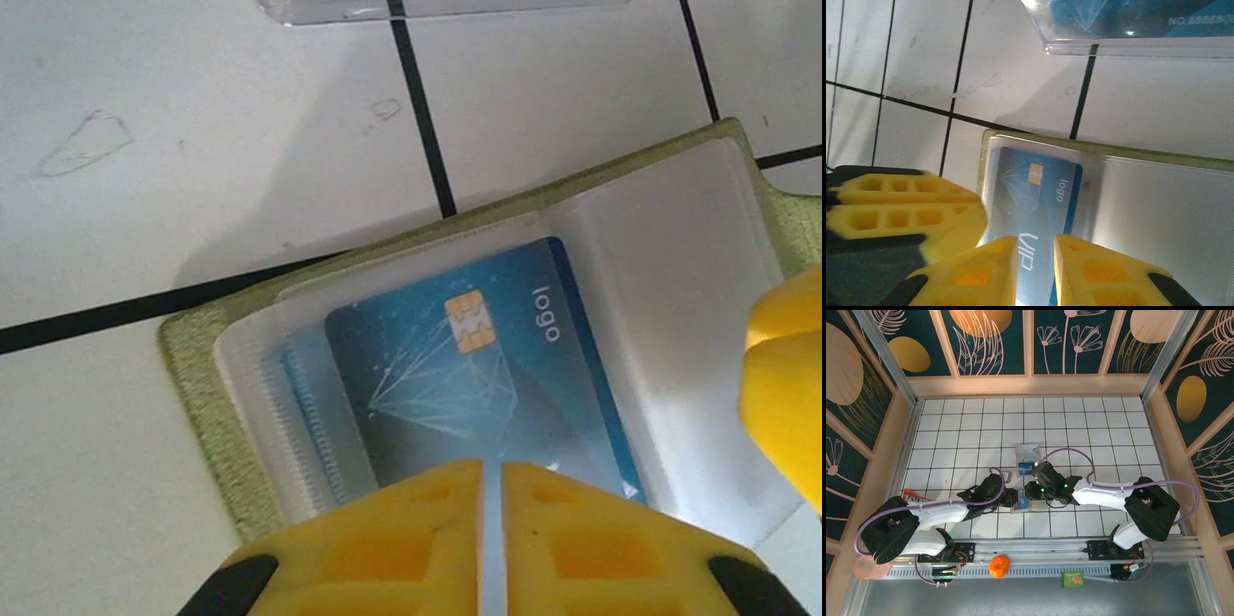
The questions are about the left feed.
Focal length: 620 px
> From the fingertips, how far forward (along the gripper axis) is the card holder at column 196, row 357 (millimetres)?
Around 19 millimetres.
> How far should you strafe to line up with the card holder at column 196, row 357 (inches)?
2.0 inches to the left.
